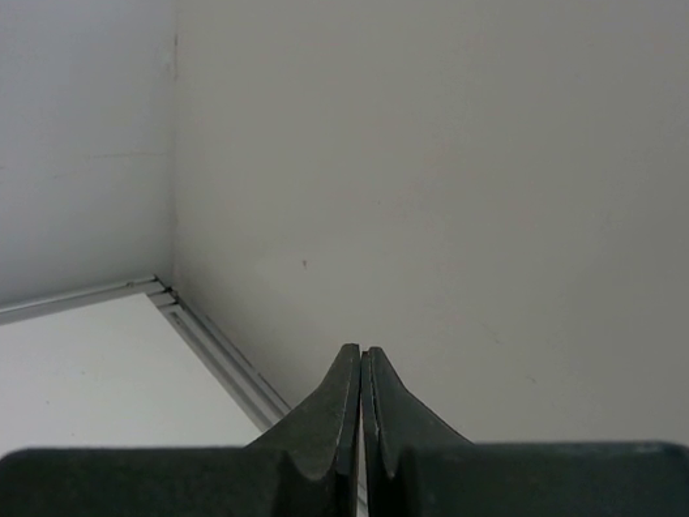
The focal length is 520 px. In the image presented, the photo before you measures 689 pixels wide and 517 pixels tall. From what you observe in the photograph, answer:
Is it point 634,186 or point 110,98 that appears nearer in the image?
point 634,186

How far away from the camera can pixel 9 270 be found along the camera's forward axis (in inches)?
24.04

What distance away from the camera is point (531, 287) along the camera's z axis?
1.133 feet

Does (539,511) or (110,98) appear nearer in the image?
(539,511)

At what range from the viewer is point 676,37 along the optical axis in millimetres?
260

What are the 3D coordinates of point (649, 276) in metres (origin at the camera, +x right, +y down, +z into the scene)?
(0.178, 0.010, 0.289)

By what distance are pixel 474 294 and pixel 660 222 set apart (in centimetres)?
13.8

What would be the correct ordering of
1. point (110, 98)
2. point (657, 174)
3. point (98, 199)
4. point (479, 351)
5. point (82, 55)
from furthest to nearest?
point (98, 199) → point (110, 98) → point (82, 55) → point (479, 351) → point (657, 174)

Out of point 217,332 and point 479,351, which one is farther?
point 217,332

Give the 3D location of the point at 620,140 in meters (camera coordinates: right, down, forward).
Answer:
(0.159, -0.068, 0.288)

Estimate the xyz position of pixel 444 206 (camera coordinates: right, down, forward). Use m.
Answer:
(0.076, -0.039, 0.387)

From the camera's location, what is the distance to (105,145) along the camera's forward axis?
0.62 m

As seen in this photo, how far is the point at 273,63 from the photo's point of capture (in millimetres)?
503

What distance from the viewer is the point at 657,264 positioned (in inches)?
11.23

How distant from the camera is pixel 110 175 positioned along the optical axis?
2.095 feet

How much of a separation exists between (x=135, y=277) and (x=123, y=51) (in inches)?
11.60

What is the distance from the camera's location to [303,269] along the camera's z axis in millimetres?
525

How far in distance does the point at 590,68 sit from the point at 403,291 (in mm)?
216

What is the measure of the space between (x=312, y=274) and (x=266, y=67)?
0.679 feet

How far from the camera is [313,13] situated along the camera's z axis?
452 mm

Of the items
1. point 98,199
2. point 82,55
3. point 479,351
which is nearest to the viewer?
point 479,351

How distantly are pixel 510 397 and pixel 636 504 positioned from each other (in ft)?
1.21

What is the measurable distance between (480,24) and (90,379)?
18.92 inches
